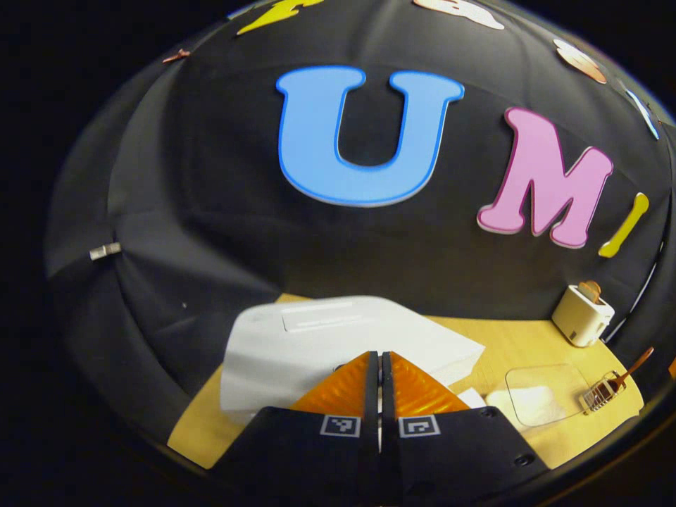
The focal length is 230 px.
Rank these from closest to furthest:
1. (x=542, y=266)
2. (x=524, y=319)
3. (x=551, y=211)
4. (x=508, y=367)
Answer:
1. (x=551, y=211)
2. (x=508, y=367)
3. (x=542, y=266)
4. (x=524, y=319)

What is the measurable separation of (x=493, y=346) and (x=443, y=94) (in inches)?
26.22

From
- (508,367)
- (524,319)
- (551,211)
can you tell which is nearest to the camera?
(551,211)

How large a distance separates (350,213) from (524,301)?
1.828 feet

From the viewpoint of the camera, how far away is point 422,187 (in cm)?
36.4

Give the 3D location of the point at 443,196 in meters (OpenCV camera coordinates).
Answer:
(0.188, -0.122, 0.365)

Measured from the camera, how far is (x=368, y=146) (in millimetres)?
344

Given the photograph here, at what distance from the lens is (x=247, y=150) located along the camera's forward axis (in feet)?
1.257

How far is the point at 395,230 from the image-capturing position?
425mm

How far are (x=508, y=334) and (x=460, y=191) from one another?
0.500 m

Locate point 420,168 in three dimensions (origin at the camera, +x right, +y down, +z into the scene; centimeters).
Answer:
(13.7, -16.9, 34.5)

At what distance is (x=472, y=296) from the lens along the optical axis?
489mm

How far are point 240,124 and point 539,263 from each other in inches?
30.03

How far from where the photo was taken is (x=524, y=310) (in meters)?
0.486

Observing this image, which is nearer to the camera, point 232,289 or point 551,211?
point 551,211

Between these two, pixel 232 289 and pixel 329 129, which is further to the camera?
pixel 232 289

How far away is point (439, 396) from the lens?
78mm

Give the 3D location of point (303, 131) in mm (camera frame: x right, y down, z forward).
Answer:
(-71, -245, 346)

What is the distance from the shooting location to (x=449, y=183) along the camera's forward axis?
349 mm

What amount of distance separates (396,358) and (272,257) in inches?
17.54

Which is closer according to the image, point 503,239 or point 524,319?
point 503,239

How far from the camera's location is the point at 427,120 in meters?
0.295

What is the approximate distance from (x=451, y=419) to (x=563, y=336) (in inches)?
31.68
